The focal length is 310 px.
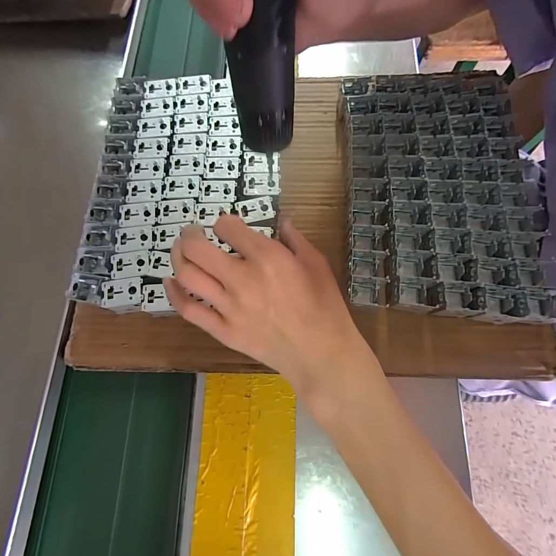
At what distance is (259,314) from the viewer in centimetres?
19.6

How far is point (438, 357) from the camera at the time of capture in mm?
260

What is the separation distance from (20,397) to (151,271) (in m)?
0.354

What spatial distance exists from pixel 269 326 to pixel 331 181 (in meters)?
0.178

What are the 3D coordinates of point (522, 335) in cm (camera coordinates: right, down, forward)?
(20.6, 4.8, 26.4)

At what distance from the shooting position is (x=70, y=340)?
10.44 inches

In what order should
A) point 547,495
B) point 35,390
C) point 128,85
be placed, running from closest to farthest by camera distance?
point 128,85 < point 35,390 < point 547,495

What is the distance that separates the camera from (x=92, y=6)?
0.334 meters

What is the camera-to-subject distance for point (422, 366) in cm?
25.9

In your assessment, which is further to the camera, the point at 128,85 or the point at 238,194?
the point at 128,85

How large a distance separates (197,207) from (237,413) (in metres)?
0.182

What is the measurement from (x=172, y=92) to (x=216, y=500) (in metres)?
0.369

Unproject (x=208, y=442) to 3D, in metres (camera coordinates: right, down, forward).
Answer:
(-0.059, 0.137, 0.259)

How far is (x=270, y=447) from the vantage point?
0.853ft

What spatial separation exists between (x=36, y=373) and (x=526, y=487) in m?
1.205

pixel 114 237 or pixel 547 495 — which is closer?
pixel 114 237

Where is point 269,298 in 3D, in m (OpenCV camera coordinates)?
(-0.006, 0.013, 0.193)

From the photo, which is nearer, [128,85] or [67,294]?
[67,294]

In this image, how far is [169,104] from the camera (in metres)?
0.294

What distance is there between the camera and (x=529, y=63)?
30.5cm

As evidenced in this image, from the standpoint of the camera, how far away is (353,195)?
0.910ft

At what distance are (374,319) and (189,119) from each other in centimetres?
25.5

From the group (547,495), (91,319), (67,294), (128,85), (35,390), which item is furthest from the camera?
(547,495)
